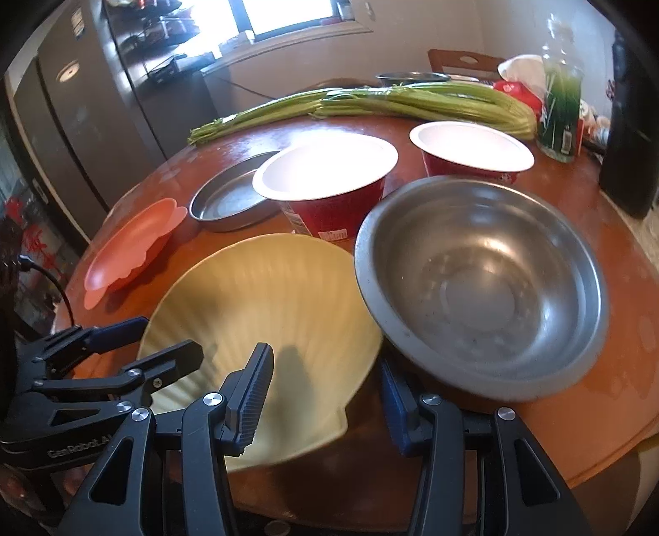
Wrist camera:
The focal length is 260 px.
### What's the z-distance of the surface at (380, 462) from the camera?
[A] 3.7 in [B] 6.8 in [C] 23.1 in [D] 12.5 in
[A] 3.7 in

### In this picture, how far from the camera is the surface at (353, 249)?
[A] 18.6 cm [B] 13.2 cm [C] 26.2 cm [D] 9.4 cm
[A] 18.6 cm

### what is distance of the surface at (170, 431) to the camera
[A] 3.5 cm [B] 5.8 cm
[B] 5.8 cm

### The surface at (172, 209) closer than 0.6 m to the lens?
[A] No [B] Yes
[B] Yes

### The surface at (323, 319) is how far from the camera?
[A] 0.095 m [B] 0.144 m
[B] 0.144 m

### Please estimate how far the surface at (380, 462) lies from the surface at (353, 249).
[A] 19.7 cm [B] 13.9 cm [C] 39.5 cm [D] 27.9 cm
[B] 13.9 cm

